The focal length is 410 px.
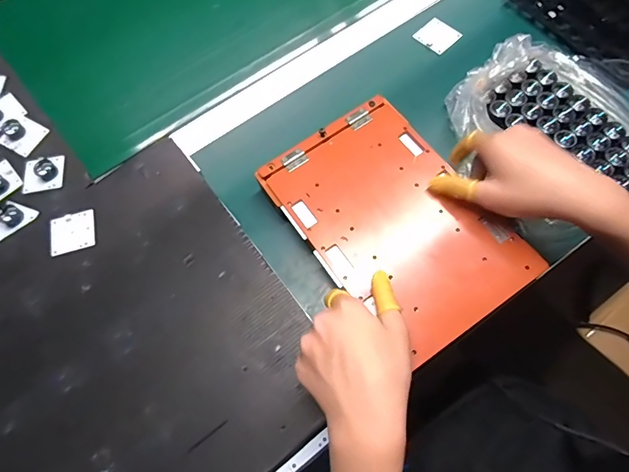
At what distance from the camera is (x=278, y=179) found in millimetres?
425

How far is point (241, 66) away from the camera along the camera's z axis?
3.607 feet

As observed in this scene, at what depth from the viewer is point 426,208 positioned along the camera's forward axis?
397 mm

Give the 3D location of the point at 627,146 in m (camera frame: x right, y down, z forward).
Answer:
(0.325, -0.093, 0.423)

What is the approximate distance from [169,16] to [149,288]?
0.826 m

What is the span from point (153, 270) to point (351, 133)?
254mm

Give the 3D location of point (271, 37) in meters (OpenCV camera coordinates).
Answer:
(-0.114, -0.525, 1.077)

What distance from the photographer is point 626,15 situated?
0.457 metres

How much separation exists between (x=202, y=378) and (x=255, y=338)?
6.1 cm

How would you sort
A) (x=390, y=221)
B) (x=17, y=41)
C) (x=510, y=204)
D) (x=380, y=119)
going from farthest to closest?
(x=17, y=41)
(x=380, y=119)
(x=390, y=221)
(x=510, y=204)

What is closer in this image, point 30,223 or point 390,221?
point 390,221

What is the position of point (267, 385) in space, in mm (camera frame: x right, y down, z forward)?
(-43, 137, 374)

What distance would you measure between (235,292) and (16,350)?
0.730 ft

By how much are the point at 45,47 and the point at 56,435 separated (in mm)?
853

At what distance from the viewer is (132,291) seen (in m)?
0.421

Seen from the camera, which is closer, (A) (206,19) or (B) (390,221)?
(B) (390,221)

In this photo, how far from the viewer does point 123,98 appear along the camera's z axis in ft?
3.350

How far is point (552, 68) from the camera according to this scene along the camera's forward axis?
472 mm

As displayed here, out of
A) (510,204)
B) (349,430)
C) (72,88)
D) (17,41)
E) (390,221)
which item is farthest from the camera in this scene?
(72,88)

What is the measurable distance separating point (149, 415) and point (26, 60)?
0.859 meters

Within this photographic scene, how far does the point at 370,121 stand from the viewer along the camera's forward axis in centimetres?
43.9

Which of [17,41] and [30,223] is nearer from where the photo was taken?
[30,223]

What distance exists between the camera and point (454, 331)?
35.5 cm
